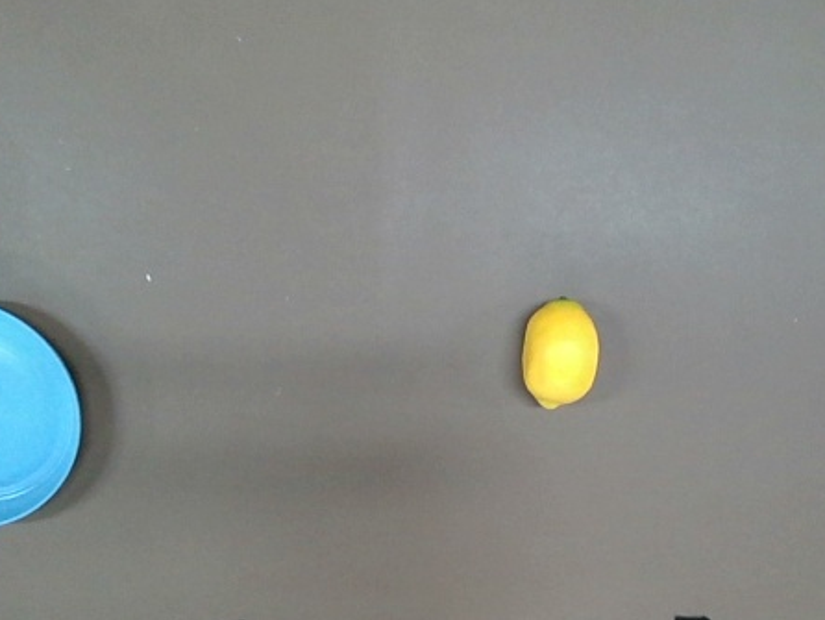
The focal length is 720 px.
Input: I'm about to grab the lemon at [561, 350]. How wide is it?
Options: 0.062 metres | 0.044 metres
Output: 0.062 metres
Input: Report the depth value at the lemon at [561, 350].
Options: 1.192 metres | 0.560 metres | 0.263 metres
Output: 0.560 metres
